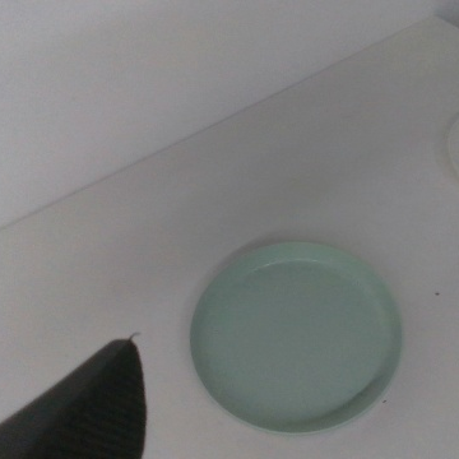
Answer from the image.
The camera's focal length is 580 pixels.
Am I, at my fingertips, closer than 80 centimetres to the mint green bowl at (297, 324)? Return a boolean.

True

